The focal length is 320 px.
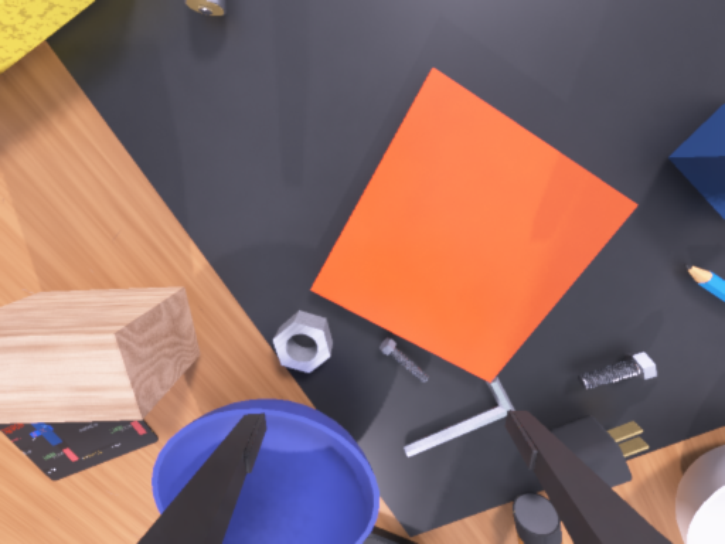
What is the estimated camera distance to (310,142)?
0.140 metres

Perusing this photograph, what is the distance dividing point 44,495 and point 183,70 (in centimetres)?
28.4

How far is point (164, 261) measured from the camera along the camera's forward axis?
0.159 metres

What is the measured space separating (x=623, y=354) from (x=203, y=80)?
24.8cm

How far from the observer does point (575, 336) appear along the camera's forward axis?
0.169 m

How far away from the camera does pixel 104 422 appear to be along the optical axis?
191 mm

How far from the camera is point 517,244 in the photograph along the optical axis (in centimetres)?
14.4

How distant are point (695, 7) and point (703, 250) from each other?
10.4 centimetres

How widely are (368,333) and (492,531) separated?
177mm

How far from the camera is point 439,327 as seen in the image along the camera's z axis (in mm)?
158

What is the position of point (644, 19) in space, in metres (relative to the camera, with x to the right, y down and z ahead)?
(0.111, -0.100, 0.125)

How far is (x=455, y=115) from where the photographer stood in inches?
5.03

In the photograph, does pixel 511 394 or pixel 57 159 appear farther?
pixel 511 394

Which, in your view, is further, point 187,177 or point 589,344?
point 589,344

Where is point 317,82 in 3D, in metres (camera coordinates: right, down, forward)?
(-0.019, -0.080, 0.133)

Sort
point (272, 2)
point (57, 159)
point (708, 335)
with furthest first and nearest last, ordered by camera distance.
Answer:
point (708, 335), point (57, 159), point (272, 2)

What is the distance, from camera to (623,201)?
0.138 metres
